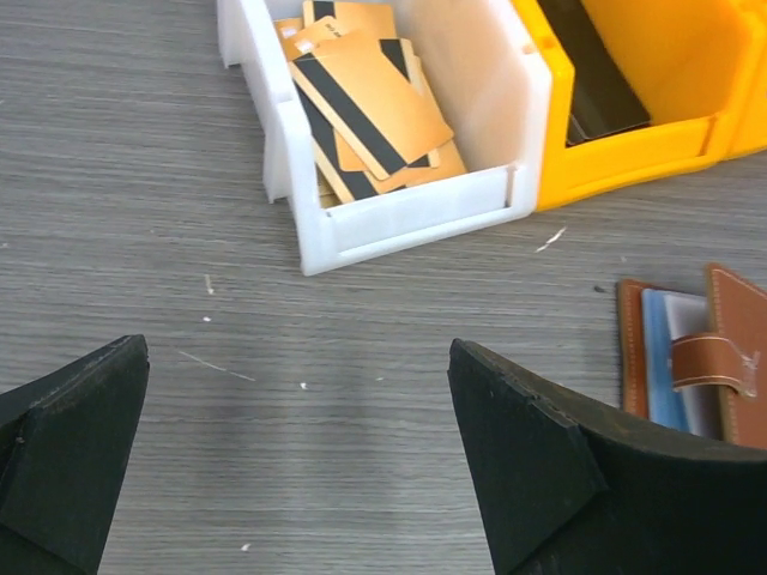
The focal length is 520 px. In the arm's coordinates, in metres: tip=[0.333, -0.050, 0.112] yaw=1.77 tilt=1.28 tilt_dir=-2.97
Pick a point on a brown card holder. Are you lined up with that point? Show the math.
Brown card holder: at (728, 358)
Where the gripper would land if lowered vertically: (276, 410)
Error right in the image ≈ 0.193 m
Error up in the image ≈ 0.017 m
Image right, in the arm's axes = (cos(yaw), sin(yaw)) = (cos(1.77), sin(1.77)) = (-0.198, 0.980)
Image up, in the arm's axes = (-sin(yaw), cos(yaw)) = (-0.980, -0.198)
Move = error right × image right + error up × image up = 0.193 × (-0.198, 0.980) + 0.017 × (-0.980, -0.198) = (-0.055, 0.186) m
New position = tip + move = (0.333, -0.050) + (-0.055, 0.186) = (0.278, 0.136) m
Distance to move = √((-0.055)² + 0.186²) = 0.194 m
Lined up (within 0.02 m)? 0.194 ≥ 0.02, so no
